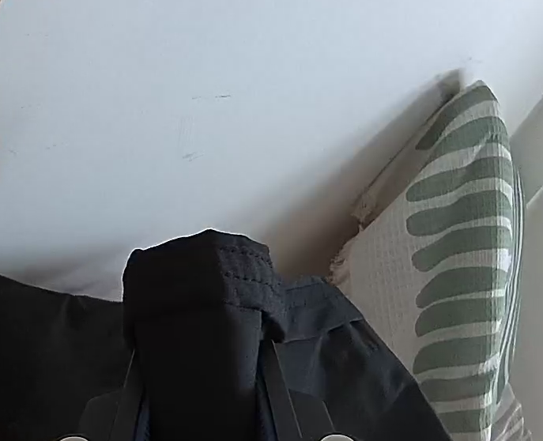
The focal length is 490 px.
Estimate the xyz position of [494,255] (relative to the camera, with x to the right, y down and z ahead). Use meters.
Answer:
(0.277, 0.042, 0.562)

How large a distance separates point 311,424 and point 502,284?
548 millimetres

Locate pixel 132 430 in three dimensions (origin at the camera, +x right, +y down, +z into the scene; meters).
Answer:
(-0.026, 0.040, 0.085)

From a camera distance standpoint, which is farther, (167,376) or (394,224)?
(394,224)

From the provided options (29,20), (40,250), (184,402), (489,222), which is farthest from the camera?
(489,222)

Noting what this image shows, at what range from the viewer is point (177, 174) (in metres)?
0.377

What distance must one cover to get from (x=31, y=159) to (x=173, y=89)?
0.101 m

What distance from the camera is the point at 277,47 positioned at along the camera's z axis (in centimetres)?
33.7

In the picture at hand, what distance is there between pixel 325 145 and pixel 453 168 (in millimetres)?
186

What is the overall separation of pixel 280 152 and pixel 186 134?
12.5 centimetres

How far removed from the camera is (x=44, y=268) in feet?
1.145

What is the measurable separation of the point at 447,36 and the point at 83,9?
1.317 feet

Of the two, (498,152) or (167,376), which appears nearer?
(167,376)

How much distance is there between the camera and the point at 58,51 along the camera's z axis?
0.751 feet

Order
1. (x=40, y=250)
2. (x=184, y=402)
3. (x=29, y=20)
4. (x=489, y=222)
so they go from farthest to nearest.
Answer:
(x=489, y=222)
(x=40, y=250)
(x=29, y=20)
(x=184, y=402)

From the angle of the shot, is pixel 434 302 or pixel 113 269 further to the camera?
pixel 434 302

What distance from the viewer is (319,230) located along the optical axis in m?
0.664

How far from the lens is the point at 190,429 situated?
96 mm

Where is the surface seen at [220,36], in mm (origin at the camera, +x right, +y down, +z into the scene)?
(-31, -117, 296)

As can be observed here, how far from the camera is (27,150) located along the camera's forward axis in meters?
0.263

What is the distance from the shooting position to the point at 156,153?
13.54 inches

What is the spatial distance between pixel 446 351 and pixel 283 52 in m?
0.421

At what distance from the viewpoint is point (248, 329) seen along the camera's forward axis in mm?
105
